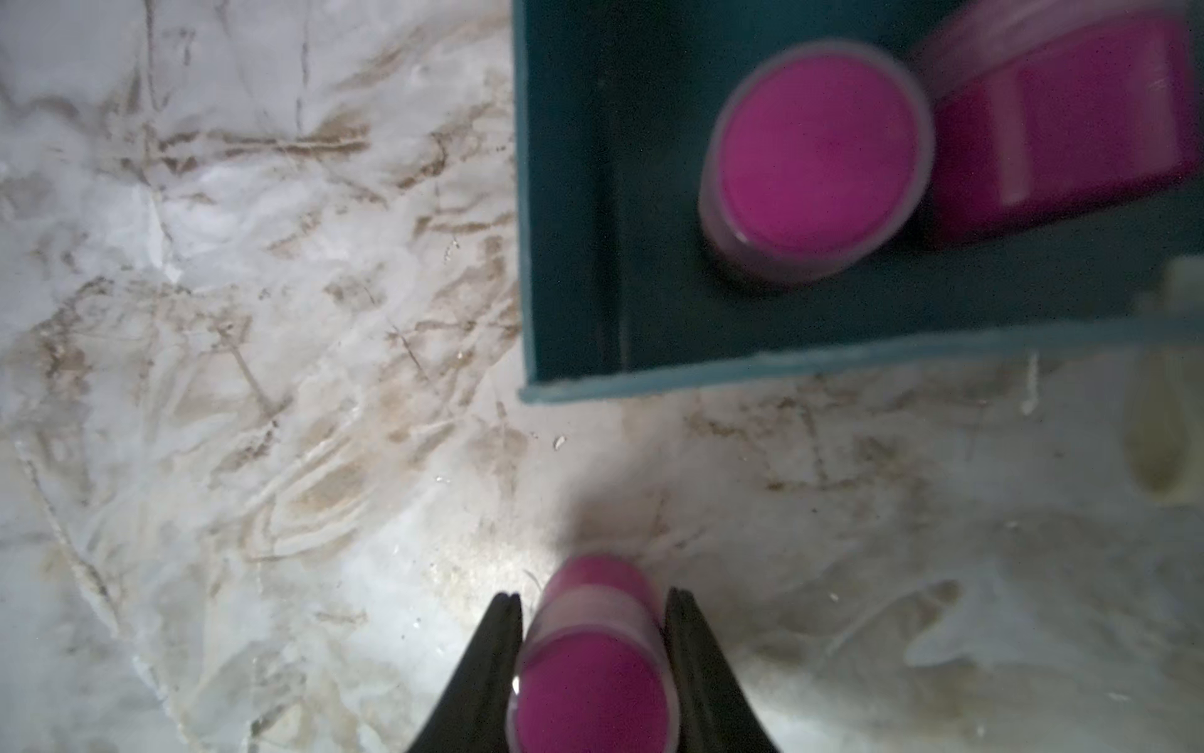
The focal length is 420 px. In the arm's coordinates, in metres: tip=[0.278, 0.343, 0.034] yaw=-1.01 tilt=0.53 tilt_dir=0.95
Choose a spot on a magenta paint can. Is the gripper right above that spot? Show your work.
Magenta paint can: at (817, 168)
Going straight down, the gripper lands at: (596, 614)
Gap right in the picture ≈ 0.040 m
Gap up in the picture ≈ 0.080 m
Picture right, in the arm's axes = (cos(yaw), sin(yaw)) = (cos(-1.01), sin(-1.01)) = (0.532, -0.847)
Picture up, in the arm's axes = (-sin(yaw), cos(yaw)) = (0.847, 0.532)
Move = gap right * picture right + gap up * picture up = 0.040 * (0.532, -0.847) + 0.080 * (0.847, 0.532) = (0.089, 0.009) m
Target = tip + move = (0.278, 0.343) + (0.089, 0.009) = (0.367, 0.352) m
Length of the move = sqrt(0.089^2 + 0.009^2) = 0.089 m
Lined up (within 0.02 m)? 0.089 >= 0.02, so no
